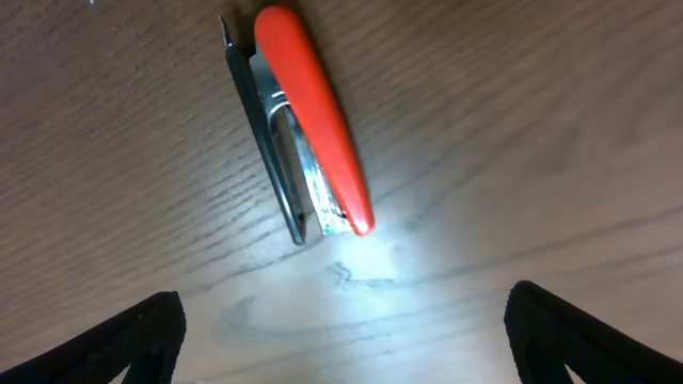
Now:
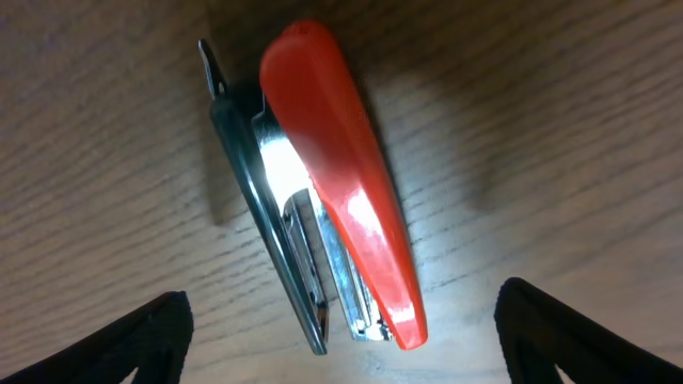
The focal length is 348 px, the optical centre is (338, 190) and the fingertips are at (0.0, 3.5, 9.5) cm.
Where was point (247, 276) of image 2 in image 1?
[245, 196]
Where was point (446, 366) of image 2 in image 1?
[399, 273]
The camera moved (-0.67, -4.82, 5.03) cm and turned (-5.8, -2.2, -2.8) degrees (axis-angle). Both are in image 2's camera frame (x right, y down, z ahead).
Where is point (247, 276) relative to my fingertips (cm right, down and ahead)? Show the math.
Match in image 1: (245, 196)
Lens distortion: small
With the camera's turn undone = (245, 196) rotated by (5.8, 2.2, 2.8) degrees = (260, 157)
Shift in y = 157 − 276 = -119 px
Pixels from centre = 157 − 190 = -33 px
Depth = (focal length × move down − pixels from centre × move ahead) / shift = (348 × (-4.82) − (-33) × 5.03) / (-119) = (-1677.36 − (-165.99)) / (-119) = -1511.37 / (-119) = 12.7 cm
Right of the camera = (x − centre x) × depth / focal length = (247 − 338) × 12.7 / 348 = -3.3 cm
Down from the camera = (y − centre y) × depth / focal length = (276 − 190) × 12.7 / 348 = 3.1 cm
From the fingertips = (right, down, depth) − fingertips = (-3.3, 3.1, 12.7) − (0.0, 3.5, 9.5) = (-3.3, -0.4, 3.2) cm
Between the fingers? no
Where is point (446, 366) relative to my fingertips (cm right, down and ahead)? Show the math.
Match in image 1: (399, 273)
Lens distortion: small
With the camera's turn undone = (399, 273) rotated by (5.8, 2.2, 2.8) degrees = (408, 240)
Shift in y = 240 − 366 = -126 px
Pixels from centre = 240 − 190 = 50 px
Depth = (focal length × move down − pixels from centre × move ahead) / shift = (348 × (-4.82) − 50 × 5.03) / (-126) = (-1677.36 − 251.5) / (-126) = -1928.86 / (-126) = 15.3 cm
Right of the camera = (x − centre x) × depth / focal length = (446 − 338) × 15.3 / 348 = 4.7 cm
Down from the camera = (y − centre y) × depth / focal length = (366 − 190) × 15.3 / 348 = 7.7 cm
From the fingertips = (right, down, depth) − fingertips = (4.7, 7.7, 15.3) − (0.0, 3.5, 9.5) = (4.7, 4.2, 5.8) cm
Between the fingers? no
